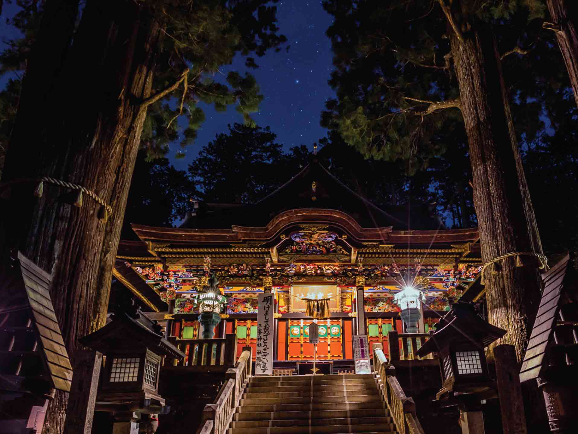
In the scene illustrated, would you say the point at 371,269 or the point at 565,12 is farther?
the point at 371,269

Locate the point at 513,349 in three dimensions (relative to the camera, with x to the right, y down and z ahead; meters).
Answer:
(2.33, 1.37, 4.45)

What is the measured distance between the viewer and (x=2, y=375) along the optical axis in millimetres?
3204

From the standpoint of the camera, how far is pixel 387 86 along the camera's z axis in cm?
1113

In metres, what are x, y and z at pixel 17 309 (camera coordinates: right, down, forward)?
(-2.07, 0.71, 3.41)

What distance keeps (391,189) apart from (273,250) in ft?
58.9

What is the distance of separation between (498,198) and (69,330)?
21.1ft

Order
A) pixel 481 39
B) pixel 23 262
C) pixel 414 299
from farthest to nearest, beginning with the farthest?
pixel 414 299
pixel 481 39
pixel 23 262

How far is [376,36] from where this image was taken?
10.9 meters

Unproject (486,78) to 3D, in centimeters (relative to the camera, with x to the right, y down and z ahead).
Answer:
(377, -263, 817)

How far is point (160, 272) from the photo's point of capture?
14005 millimetres

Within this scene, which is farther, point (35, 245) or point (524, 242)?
point (524, 242)

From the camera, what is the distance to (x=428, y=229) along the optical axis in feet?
50.7

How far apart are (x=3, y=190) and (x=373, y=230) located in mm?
10047

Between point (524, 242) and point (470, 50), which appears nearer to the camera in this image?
point (524, 242)

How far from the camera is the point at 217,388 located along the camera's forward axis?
28.3 feet

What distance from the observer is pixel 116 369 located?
5256mm

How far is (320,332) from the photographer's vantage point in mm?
14666

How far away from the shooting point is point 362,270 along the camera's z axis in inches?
566

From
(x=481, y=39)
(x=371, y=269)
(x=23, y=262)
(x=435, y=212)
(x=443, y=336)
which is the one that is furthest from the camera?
(x=435, y=212)

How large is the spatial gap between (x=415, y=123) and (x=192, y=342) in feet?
26.1

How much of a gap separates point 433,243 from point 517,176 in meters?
5.86

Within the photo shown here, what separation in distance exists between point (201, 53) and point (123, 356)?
529 cm
